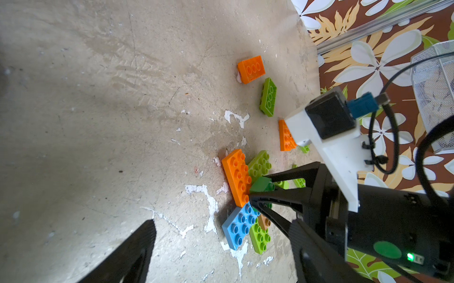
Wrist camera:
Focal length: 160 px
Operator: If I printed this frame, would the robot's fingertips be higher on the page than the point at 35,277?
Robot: Yes
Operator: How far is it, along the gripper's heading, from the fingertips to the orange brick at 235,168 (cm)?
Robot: 9.9 cm
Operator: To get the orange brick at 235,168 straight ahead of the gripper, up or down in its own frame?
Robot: Down
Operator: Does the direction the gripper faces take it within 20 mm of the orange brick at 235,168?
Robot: No
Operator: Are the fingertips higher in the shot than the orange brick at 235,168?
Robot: No
